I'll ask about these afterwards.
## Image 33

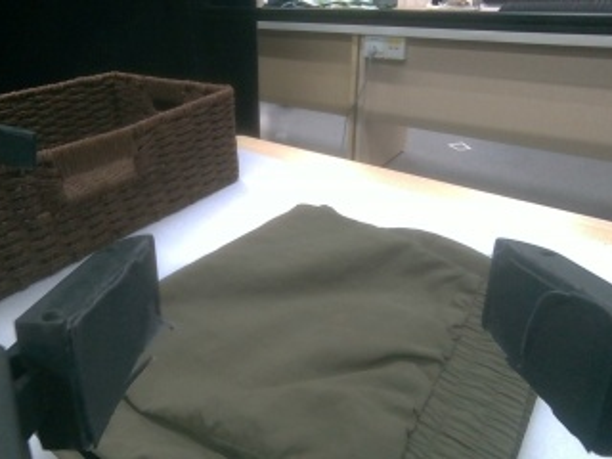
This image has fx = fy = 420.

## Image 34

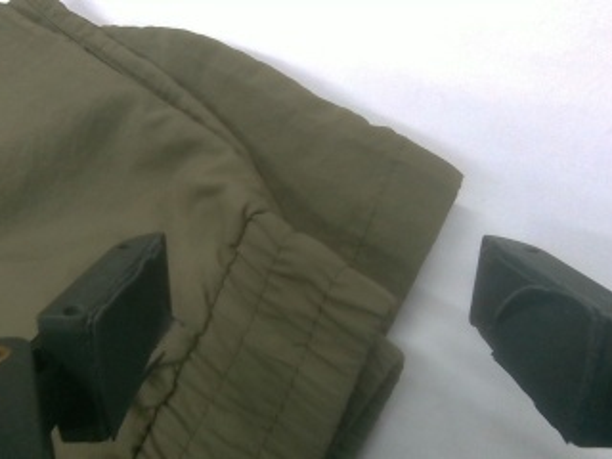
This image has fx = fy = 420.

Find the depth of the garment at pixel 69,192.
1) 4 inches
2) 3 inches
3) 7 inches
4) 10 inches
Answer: 3
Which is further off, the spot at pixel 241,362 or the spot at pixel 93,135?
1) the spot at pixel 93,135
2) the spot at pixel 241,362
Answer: 1
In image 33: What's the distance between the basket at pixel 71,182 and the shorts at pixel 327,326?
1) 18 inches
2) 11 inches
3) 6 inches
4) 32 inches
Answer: 2
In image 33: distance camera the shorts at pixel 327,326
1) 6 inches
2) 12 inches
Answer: 2
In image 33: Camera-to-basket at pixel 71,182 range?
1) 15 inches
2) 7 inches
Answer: 1
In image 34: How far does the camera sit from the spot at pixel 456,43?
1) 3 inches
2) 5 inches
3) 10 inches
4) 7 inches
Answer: 4
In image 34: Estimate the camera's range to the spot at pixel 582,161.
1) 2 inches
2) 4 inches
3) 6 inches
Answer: 3
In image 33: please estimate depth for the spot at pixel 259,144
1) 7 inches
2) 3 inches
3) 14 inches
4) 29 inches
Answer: 4
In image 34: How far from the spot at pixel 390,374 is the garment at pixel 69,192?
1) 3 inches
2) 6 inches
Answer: 2
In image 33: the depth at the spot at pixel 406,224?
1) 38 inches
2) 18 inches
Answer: 2
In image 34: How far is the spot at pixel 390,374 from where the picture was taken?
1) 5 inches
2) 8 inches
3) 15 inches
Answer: 1
